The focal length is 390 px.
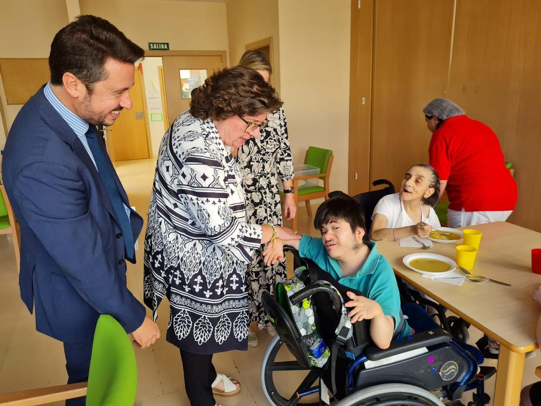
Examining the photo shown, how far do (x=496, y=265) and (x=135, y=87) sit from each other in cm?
904

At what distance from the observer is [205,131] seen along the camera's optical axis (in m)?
1.34

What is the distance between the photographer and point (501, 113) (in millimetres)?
3299

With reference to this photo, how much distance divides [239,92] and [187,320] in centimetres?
88

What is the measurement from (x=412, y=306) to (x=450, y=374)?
15.8 inches

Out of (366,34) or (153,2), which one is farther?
(153,2)

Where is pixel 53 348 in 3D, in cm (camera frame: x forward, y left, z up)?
(246, 136, -91)

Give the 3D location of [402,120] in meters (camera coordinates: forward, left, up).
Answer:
(4.46, -1.50, 0.94)

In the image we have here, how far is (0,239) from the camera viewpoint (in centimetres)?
459

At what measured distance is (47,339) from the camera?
2553 millimetres

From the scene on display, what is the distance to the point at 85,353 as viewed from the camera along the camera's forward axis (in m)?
1.38

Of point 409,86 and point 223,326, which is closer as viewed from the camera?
point 223,326

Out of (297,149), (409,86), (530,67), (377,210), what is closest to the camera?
(377,210)

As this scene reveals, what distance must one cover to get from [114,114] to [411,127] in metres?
3.79

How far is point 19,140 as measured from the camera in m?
1.06

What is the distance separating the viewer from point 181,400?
199 cm

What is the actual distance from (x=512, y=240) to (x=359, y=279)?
1017 mm

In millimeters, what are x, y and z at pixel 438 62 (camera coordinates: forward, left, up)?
(3893, -1674, 1396)

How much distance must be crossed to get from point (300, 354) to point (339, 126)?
14.4 ft

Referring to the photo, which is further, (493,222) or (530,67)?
(530,67)

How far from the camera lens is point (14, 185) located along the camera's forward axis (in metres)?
1.02

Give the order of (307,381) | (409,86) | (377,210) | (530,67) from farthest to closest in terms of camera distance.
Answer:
(409,86) → (530,67) → (377,210) → (307,381)

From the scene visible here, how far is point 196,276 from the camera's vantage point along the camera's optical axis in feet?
4.80
